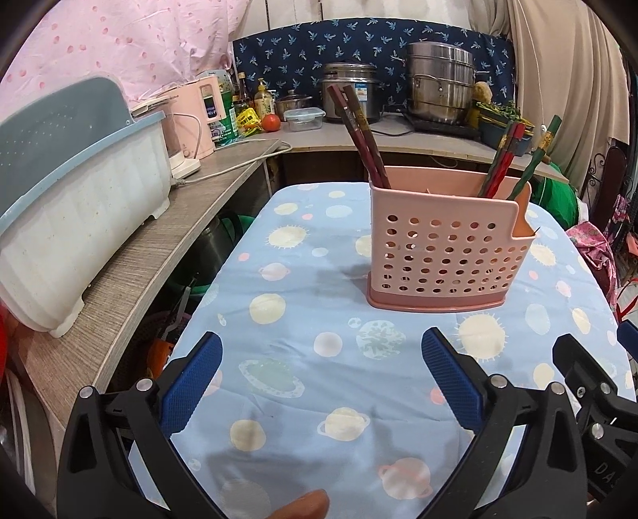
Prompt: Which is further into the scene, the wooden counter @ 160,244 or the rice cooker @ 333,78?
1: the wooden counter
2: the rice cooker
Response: 2

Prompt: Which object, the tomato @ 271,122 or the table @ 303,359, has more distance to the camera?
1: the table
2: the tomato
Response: 2

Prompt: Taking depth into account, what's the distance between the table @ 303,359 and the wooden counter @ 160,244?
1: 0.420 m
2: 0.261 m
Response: 2

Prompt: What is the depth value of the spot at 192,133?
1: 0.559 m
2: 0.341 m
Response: 1

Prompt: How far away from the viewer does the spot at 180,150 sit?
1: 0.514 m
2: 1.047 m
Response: 1

